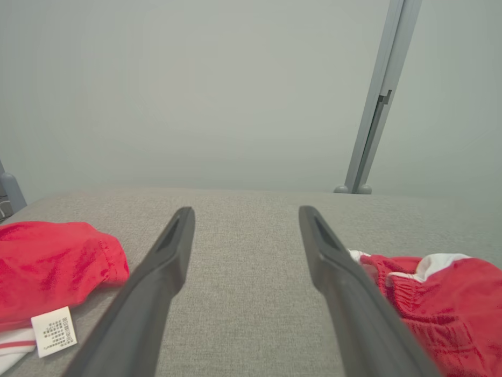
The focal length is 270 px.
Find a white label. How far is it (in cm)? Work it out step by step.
Location: (52, 326)
Endpoints: (47, 313), (59, 350)
Size in pixels = √((59 − 47)² + (350 − 313)²) = 39 px
True size ≈ 3.0 cm
Depth = focal length × true size / size in pixels = 270 × 3.0 / 39 = 20.8 cm
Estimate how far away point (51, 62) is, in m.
0.59
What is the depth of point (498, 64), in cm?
60.2
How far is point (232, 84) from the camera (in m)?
0.62
